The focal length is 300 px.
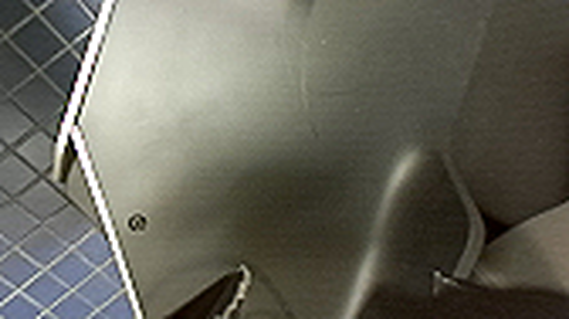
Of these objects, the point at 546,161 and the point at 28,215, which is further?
the point at 28,215

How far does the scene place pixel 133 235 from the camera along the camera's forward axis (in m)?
0.164

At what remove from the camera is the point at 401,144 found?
0.654 feet

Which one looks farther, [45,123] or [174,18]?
[45,123]

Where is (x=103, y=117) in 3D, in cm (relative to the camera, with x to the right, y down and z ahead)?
(-9.1, -2.6, 15.6)

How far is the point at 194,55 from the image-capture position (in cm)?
16.4

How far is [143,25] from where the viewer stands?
15.7 centimetres

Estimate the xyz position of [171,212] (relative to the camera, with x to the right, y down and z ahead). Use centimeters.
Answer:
(-6.1, 2.5, 16.8)

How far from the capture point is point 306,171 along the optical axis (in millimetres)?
186

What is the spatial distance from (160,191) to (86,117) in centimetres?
5.3

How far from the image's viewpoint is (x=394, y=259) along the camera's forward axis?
190 millimetres

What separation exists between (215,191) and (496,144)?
0.778 feet

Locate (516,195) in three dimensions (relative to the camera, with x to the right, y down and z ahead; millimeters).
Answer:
(207, 24, 265)

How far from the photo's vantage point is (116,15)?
0.153 m

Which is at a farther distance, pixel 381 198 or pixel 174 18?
pixel 381 198

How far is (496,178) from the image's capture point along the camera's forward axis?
0.258m

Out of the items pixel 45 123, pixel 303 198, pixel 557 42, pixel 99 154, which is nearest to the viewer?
pixel 99 154

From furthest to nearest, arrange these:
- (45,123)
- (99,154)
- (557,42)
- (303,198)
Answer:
(45,123), (557,42), (303,198), (99,154)

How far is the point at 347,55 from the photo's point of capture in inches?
7.33

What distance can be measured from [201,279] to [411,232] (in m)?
0.130

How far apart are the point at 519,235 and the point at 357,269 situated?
3.60 inches

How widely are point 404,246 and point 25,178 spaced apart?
505mm
